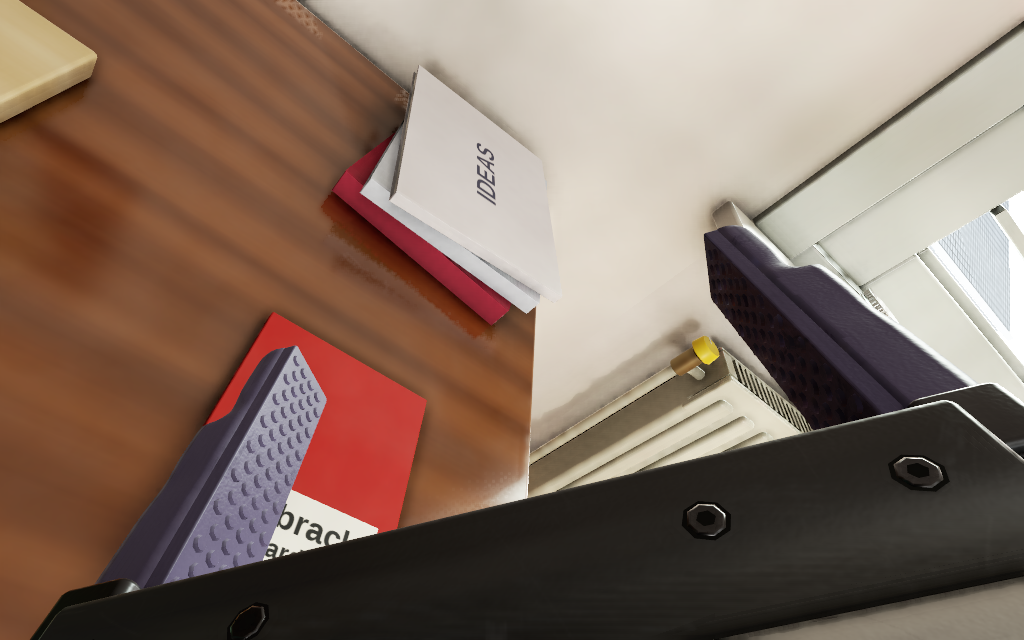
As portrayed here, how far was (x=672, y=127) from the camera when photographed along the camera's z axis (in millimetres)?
624

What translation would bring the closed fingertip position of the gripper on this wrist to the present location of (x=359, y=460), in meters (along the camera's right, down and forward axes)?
(-0.077, 0.073, 0.141)

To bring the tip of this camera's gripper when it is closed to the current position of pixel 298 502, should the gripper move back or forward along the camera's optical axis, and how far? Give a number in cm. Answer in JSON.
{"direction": "forward", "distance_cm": 10.7}

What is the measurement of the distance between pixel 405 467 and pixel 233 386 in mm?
99

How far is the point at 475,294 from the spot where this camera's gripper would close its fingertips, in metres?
0.292

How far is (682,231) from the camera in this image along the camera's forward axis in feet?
2.325

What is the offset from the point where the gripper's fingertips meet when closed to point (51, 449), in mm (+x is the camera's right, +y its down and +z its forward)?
(-173, 49, 61)

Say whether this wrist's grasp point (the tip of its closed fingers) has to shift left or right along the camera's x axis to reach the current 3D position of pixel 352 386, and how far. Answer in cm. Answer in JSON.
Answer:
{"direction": "left", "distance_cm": 8.8}

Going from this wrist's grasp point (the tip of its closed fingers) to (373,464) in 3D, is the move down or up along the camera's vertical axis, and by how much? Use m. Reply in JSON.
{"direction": "down", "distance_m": 0.076}

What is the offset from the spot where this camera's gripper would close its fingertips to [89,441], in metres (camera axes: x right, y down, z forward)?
(-0.166, 0.048, 0.071)

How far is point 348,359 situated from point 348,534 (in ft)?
0.332

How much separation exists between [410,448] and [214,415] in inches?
4.16

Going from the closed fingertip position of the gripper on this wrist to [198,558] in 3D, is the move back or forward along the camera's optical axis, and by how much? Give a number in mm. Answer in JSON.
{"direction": "back", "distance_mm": 55}

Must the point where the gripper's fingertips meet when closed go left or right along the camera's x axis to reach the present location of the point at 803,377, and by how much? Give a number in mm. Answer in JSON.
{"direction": "right", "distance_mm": 56}

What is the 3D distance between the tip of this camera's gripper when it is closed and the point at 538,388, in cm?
77.2

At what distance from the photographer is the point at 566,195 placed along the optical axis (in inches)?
27.02

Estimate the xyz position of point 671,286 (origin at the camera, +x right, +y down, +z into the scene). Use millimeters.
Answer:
(217, -46, 765)

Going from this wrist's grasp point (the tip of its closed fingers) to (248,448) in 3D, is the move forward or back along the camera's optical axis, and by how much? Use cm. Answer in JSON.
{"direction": "back", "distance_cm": 3.3}

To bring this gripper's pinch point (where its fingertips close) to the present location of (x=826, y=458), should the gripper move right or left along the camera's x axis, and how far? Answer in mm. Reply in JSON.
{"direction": "right", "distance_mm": 36}

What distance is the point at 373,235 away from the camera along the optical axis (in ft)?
1.379
